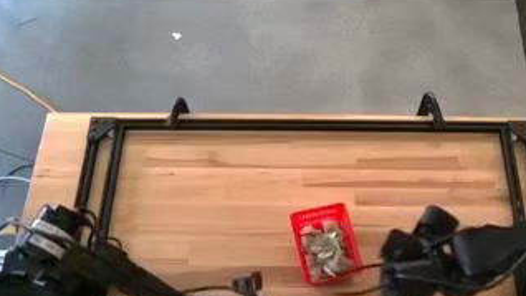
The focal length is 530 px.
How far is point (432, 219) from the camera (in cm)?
86.3
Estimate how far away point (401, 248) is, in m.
0.826
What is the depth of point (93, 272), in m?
0.670
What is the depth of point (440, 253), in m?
0.742
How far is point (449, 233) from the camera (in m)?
0.872
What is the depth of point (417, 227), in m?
0.889
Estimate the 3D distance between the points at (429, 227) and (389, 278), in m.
0.149
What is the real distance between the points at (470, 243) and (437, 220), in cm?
15.9
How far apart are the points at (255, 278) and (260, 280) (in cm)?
1.0
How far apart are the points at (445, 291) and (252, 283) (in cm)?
35.1
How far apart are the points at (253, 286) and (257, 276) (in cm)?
1.8
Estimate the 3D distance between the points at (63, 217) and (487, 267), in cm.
55.5
